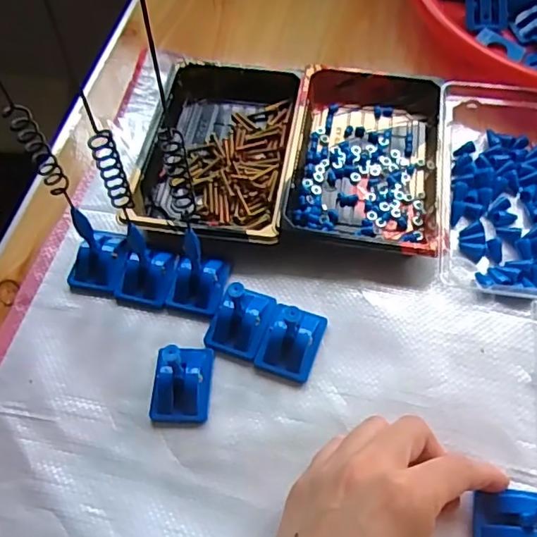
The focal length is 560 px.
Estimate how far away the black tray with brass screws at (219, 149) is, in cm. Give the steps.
Edges: (232, 66), (212, 238)
True size ~ 12.8 cm
Size in the image = sqrt((232 - 212)**2 + (238 - 66)**2) = 173 px
Distance = focal length * true size / size in the image = 560 * 12.8 / 173 = 41.4 cm
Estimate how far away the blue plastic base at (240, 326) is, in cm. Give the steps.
Edges: (253, 291), (226, 354)
True size ~ 4.2 cm
Size in the image = sqrt((253 - 226)**2 + (354 - 291)**2) = 69 px
Distance = focal length * true size / size in the image = 560 * 4.2 / 69 = 34.1 cm
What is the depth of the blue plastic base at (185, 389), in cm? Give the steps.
Edges: (175, 345), (175, 423)
True size ~ 4.6 cm
Size in the image = 423 - 345 = 78 px
Distance = focal length * true size / size in the image = 560 * 4.6 / 78 = 33.0 cm
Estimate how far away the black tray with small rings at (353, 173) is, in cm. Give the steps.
Edges: (363, 73), (363, 246)
True size ~ 12.3 cm
Size in the image = 246 - 73 = 173 px
Distance = focal length * true size / size in the image = 560 * 12.3 / 173 = 39.8 cm
